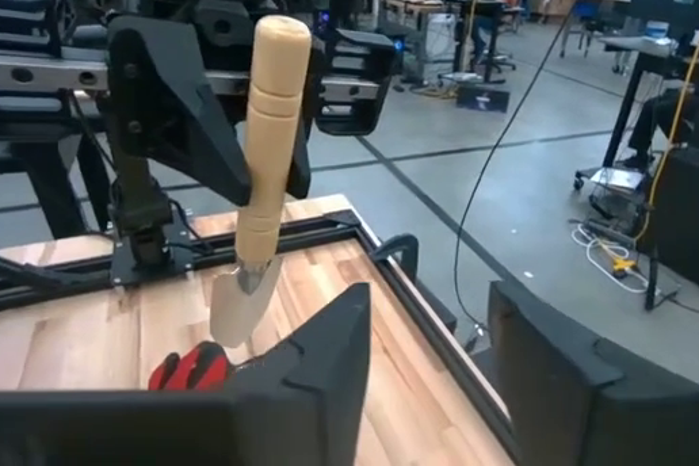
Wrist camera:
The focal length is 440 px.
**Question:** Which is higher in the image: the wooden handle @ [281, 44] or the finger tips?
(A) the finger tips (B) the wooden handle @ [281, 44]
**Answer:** (B) the wooden handle @ [281, 44]

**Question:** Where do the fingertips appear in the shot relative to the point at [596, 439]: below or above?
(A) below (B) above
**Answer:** (B) above

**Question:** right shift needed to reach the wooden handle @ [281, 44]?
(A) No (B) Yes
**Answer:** (A) No

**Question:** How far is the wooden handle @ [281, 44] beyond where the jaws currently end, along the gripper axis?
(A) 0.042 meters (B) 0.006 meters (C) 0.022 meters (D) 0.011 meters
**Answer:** (A) 0.042 meters

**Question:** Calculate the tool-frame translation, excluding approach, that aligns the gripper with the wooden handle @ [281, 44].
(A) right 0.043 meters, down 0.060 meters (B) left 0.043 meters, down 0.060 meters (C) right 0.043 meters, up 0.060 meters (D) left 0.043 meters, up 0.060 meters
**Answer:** (D) left 0.043 meters, up 0.060 meters

